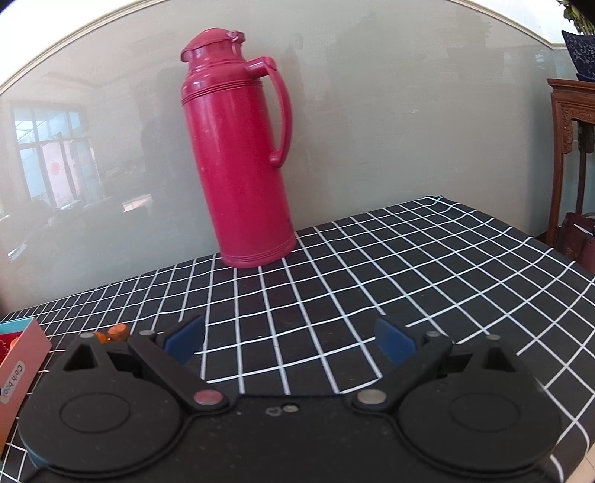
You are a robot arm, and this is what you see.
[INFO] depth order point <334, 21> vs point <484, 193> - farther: point <484, 193>
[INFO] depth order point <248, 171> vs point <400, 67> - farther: point <400, 67>
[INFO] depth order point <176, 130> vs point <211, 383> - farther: point <176, 130>
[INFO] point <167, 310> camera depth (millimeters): 343
